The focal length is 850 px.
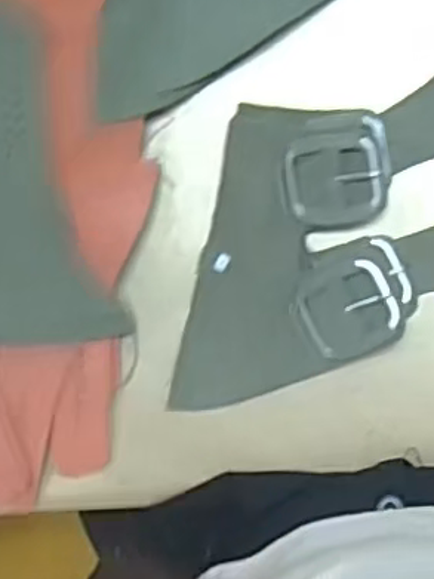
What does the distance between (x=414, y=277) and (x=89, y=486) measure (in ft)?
0.670

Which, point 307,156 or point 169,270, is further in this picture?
point 169,270

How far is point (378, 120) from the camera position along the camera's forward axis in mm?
420

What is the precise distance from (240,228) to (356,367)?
9.3cm

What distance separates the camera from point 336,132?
1.329 feet

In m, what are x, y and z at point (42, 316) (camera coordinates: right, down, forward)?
(-0.089, 0.013, 0.445)

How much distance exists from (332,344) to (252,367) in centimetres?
4.6

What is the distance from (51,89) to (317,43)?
0.138 metres

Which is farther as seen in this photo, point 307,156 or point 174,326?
point 174,326

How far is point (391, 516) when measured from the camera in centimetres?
40.2

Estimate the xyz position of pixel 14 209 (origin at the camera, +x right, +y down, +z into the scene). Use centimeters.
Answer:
(-10.0, -4.0, 42.7)

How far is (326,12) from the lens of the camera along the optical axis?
434 millimetres

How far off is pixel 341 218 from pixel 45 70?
0.532ft

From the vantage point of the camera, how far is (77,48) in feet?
1.375

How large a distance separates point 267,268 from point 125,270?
0.076 m

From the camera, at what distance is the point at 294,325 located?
431 mm

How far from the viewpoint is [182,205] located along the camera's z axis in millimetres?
446

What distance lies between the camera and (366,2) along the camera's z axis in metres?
0.429

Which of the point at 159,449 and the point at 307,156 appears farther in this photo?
the point at 159,449

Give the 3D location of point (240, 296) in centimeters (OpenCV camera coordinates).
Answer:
(1.2, 0.4, 44.0)

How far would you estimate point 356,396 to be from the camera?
0.438 meters
